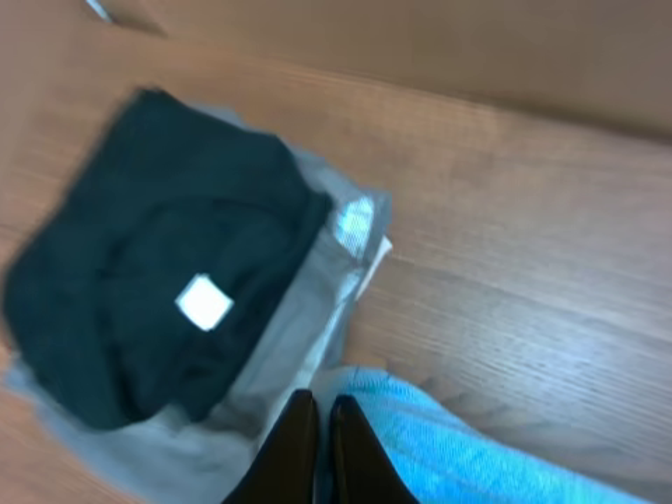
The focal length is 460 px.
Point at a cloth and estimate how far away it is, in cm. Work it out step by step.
Position in the image: (192, 203)
Endpoints: (64, 404), (258, 133)
Size in pixels = √((258 − 64)² + (404 − 133)²) = 333 px
Actual size ≈ 23.6 cm
Depth = focal length × actual size ÷ size in pixels = 460 × 23.6 ÷ 333 = 32.6 cm
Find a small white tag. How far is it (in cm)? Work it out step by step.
Position in the image: (205, 303)
Endpoints: (187, 286), (221, 319)
Size in pixels = √((221 − 187)² + (319 − 286)²) = 47 px
Actual size ≈ 3.4 cm
Depth = focal length × actual size ÷ size in pixels = 460 × 3.4 ÷ 47 = 33.3 cm
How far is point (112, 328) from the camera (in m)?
0.32
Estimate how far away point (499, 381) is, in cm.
36.9
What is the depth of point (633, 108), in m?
0.36
